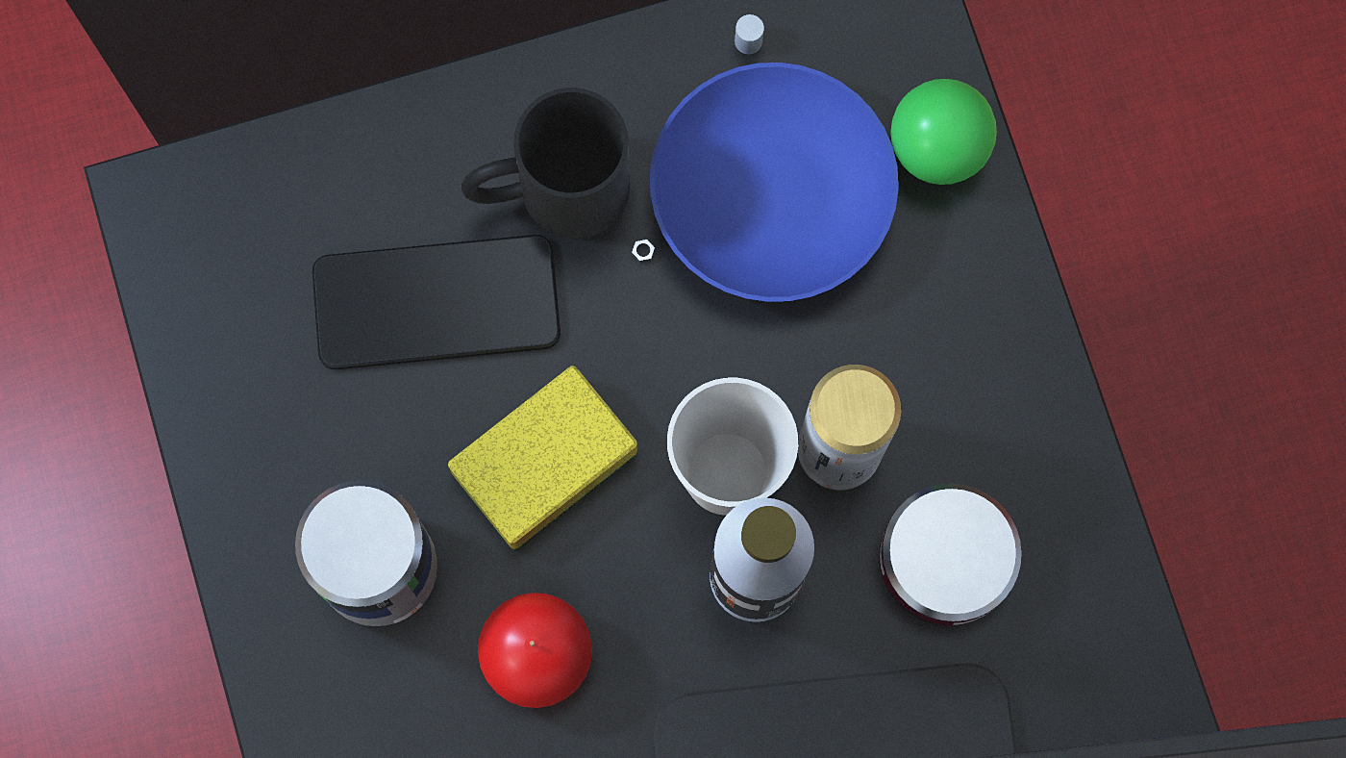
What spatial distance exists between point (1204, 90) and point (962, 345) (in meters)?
0.801

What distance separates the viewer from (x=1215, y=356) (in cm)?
223.3

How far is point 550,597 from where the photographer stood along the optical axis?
1503 millimetres

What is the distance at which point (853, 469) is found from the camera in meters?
1.489

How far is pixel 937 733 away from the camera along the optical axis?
1.523 m

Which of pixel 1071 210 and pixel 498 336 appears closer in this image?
pixel 498 336

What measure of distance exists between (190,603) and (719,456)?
2.549 ft

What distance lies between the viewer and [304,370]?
62.11 inches

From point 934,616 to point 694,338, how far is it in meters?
0.234

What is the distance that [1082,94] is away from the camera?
228.4 cm

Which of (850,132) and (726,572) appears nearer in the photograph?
(726,572)

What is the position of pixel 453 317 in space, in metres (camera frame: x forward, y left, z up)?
(1.577, 0.139, 0.039)

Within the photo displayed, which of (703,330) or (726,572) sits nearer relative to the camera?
(726,572)

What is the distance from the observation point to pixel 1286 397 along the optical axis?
2226mm

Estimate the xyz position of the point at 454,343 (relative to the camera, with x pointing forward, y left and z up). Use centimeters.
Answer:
(157.4, 13.8, 2.2)

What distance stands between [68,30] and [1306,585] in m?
1.224

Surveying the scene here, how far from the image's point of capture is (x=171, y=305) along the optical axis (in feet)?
5.203
